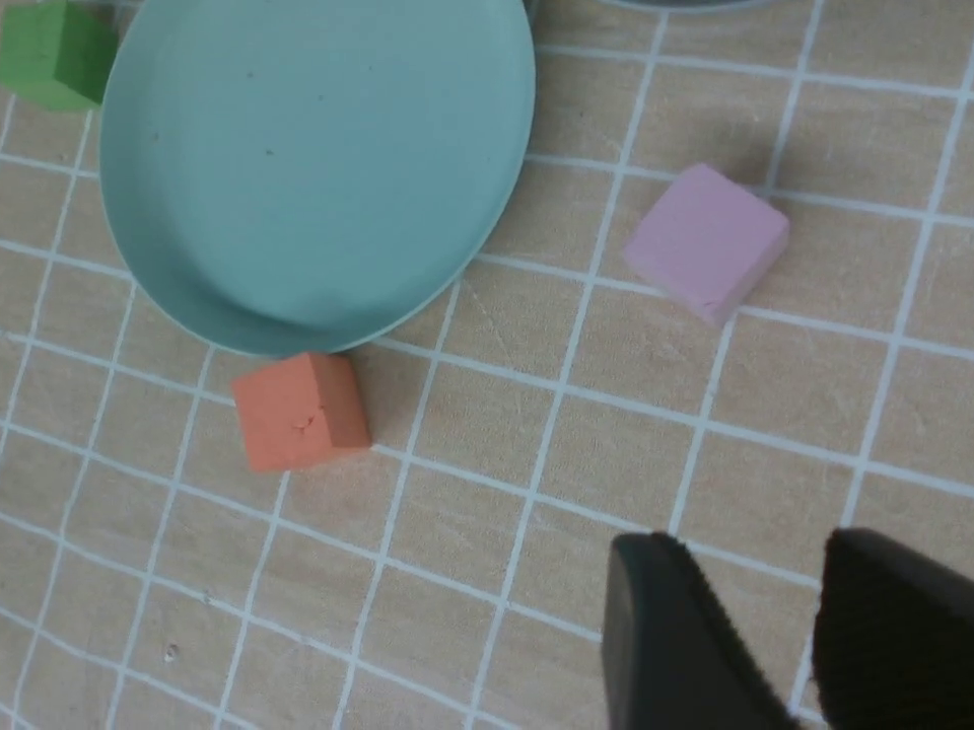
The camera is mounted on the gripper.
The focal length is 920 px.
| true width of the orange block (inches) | 2 |
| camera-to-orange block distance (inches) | 13 |
